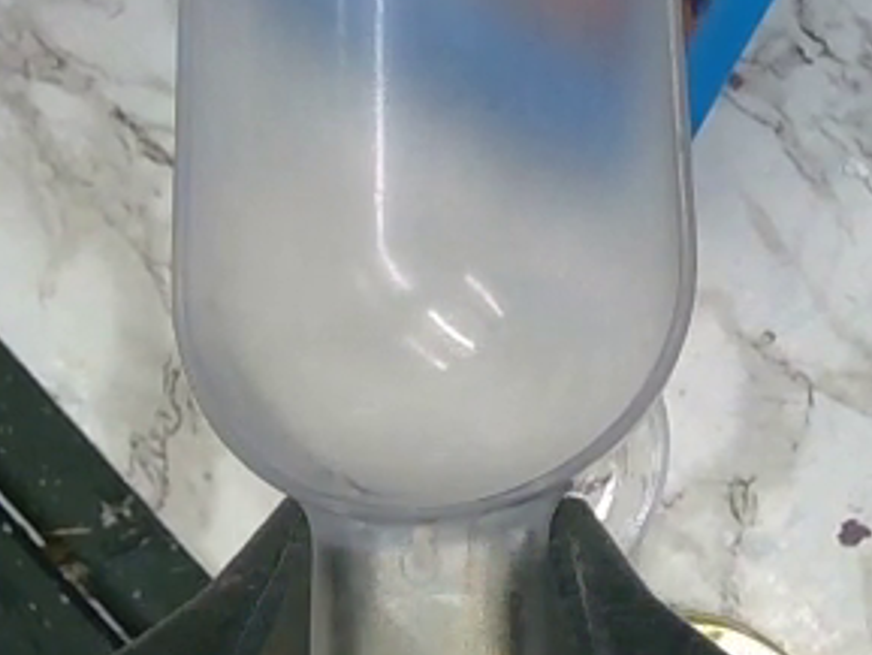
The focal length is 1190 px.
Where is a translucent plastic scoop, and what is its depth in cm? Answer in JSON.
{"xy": [436, 224], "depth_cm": 12.4}
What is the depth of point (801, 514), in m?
0.335
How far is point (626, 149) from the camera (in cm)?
12.7
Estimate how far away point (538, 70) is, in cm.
12.7
